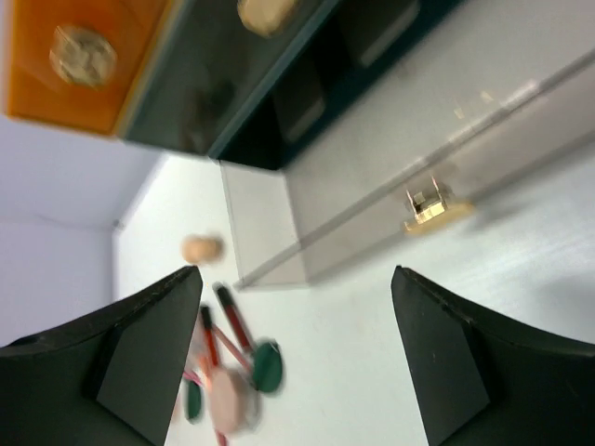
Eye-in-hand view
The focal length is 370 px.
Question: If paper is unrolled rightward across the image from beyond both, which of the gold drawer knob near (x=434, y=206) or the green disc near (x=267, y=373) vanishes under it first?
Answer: The green disc

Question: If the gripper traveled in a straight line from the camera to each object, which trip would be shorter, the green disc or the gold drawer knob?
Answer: The gold drawer knob

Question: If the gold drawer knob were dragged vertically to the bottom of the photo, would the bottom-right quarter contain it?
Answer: Yes

